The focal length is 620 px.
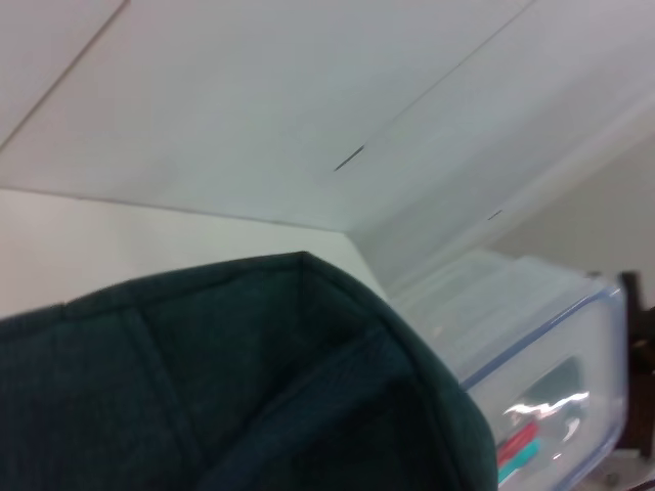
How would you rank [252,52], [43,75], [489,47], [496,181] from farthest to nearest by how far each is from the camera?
[496,181] → [489,47] → [252,52] → [43,75]

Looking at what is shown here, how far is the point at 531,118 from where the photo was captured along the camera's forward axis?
86.8cm

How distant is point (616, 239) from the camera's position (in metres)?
1.374

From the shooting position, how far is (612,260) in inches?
54.26

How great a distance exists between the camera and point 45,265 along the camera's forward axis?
0.440 metres

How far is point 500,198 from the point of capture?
1.175 meters

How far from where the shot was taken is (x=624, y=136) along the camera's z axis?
1.232 metres

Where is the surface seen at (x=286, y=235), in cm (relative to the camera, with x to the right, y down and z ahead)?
(-4.4, -1.5, 78.0)

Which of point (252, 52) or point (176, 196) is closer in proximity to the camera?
point (252, 52)

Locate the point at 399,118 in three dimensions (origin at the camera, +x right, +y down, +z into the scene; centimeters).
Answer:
(8.3, -13.8, 66.3)

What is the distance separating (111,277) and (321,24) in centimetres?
24.9

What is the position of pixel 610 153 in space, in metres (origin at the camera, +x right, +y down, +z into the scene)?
(0.596, -0.194, 1.298)

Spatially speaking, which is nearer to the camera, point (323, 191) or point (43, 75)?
point (43, 75)

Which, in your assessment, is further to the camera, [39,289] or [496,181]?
[496,181]

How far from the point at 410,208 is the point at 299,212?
10.33 inches

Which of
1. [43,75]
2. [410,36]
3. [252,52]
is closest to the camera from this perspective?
[43,75]

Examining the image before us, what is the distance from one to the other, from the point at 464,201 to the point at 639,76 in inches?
12.51

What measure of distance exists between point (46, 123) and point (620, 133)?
108.8 centimetres

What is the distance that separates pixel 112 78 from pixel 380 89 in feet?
0.873

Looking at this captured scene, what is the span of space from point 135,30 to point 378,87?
262 mm

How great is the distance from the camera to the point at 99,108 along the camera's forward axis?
424 millimetres

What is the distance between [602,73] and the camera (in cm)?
84.4

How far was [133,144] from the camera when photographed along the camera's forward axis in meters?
0.478
